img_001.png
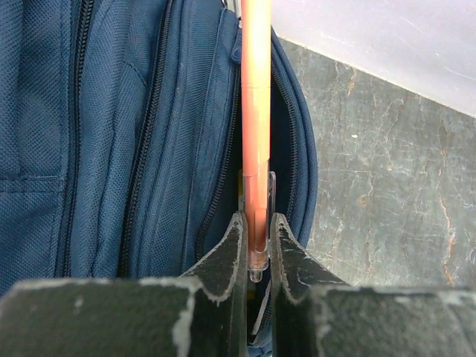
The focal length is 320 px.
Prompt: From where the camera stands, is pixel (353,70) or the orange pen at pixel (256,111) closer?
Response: the orange pen at pixel (256,111)

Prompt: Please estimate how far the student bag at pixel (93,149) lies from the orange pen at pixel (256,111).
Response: around 6.3 cm

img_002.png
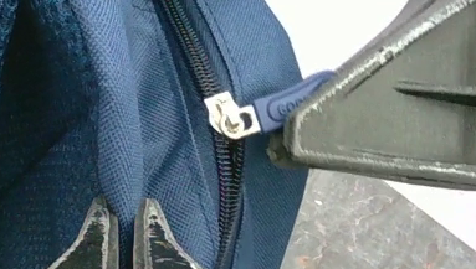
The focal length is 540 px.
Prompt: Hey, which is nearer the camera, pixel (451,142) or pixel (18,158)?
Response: pixel (18,158)

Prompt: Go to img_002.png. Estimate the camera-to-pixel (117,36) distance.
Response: around 12.5 cm

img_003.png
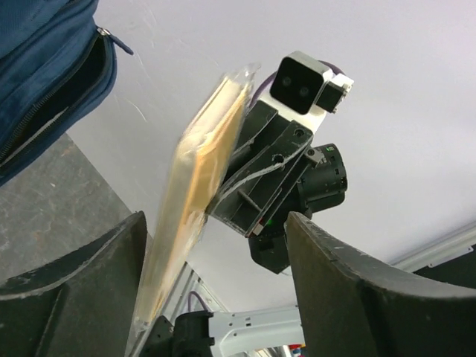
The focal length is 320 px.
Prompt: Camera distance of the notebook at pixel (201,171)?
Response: around 10.7 cm

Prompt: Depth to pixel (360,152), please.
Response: around 73.3 cm

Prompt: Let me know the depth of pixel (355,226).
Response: around 78.8 cm

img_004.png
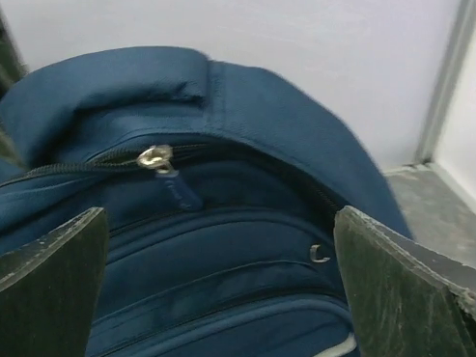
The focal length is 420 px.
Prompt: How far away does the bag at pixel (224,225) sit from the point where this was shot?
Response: around 18.8 cm

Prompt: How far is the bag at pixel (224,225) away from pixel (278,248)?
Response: around 3.1 cm

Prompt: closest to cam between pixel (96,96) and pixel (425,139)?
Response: pixel (96,96)

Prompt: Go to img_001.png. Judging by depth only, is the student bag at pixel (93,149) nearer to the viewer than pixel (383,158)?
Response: yep

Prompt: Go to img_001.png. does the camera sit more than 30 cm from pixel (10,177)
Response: nope

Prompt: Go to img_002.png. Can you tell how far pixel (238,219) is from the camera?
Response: around 17.0 cm

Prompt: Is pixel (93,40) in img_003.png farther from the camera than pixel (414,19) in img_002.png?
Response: yep

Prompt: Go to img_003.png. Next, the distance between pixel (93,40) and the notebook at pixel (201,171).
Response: around 24.1 cm

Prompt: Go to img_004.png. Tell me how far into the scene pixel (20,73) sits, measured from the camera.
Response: around 23.4 cm

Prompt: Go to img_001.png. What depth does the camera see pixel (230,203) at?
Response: around 17.8 cm

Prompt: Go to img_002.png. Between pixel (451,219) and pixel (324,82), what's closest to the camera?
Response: pixel (324,82)

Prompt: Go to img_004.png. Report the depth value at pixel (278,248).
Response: around 20.1 cm

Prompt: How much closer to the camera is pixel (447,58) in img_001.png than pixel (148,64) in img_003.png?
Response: 16.8 cm

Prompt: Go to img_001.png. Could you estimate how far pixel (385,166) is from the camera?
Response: around 53.6 cm

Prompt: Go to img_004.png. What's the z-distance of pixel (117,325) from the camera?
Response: around 18.6 cm

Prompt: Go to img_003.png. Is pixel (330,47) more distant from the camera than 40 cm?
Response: yep

